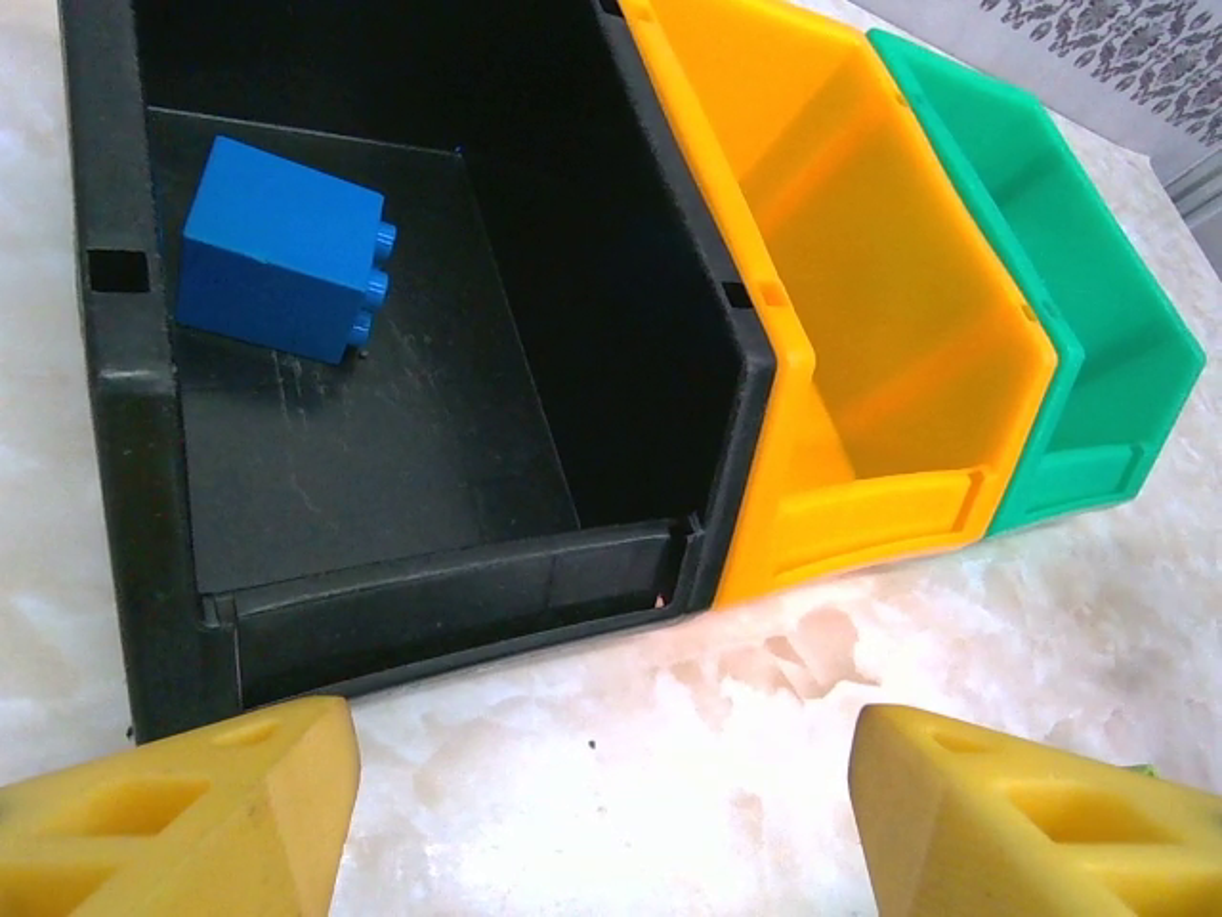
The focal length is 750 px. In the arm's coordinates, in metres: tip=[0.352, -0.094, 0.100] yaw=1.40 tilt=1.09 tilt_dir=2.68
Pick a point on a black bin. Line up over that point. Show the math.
Black bin: pixel (520, 478)
Spot straight below the gripper: (400, 815)
Offset right in the image ≈ 0.019 m
Offset up in the image ≈ 0.084 m
Image right, in the arm's axes = (cos(yaw), sin(yaw)) = (cos(1.40), sin(1.40)) = (0.170, 0.985)
Image up, in the arm's axes = (-sin(yaw), cos(yaw)) = (-0.985, 0.170)
Move = offset right · image right + offset up · image up = 0.019 · (0.170, 0.985) + 0.084 · (-0.985, 0.170) = (-0.080, 0.033) m
Target = tip + move = (0.352, -0.094) + (-0.080, 0.033) = (0.272, -0.061) m
Length of the move = √((-0.080)² + 0.033²) = 0.087 m
Lined up to begin with (within 0.02 m)? 0.087 ≥ 0.02, so no
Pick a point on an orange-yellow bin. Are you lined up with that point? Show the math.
Orange-yellow bin: pixel (913, 354)
Spot straight below the gripper: (400, 815)
Offset right in the image ≈ 0.138 m
Offset up in the image ≈ 0.147 m
Image right, in the arm's axes = (cos(yaw), sin(yaw)) = (cos(1.40), sin(1.40)) = (0.170, 0.985)
Image up, in the arm's axes = (-sin(yaw), cos(yaw)) = (-0.985, 0.170)
Move = offset right · image right + offset up · image up = 0.138 · (0.170, 0.985) + 0.147 · (-0.985, 0.170) = (-0.121, 0.161) m
Target = tip + move = (0.352, -0.094) + (-0.121, 0.161) = (0.231, 0.067) m
Length of the move = √((-0.121)² + 0.161²) = 0.201 m
Lined up (within 0.02 m)? 0.201 ≥ 0.02, so no
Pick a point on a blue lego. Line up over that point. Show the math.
Blue lego: pixel (287, 243)
Spot straight below the gripper: (400, 815)
Offset right in the image ≈ -0.053 m
Offset up in the image ≈ 0.108 m
Image right, in the arm's axes = (cos(yaw), sin(yaw)) = (cos(1.40), sin(1.40)) = (0.170, 0.985)
Image up, in the arm's axes = (-sin(yaw), cos(yaw)) = (-0.985, 0.170)
Move = offset right · image right + offset up · image up = -0.053 · (0.170, 0.985) + 0.108 · (-0.985, 0.170) = (-0.115, -0.034) m
Target = tip + move = (0.352, -0.094) + (-0.115, -0.034) = (0.237, -0.128) m
Length of the move = √((-0.115)² + (-0.034)²) = 0.120 m
Lined up to begin with (within 0.02 m)? 0.120 ≥ 0.02, so no
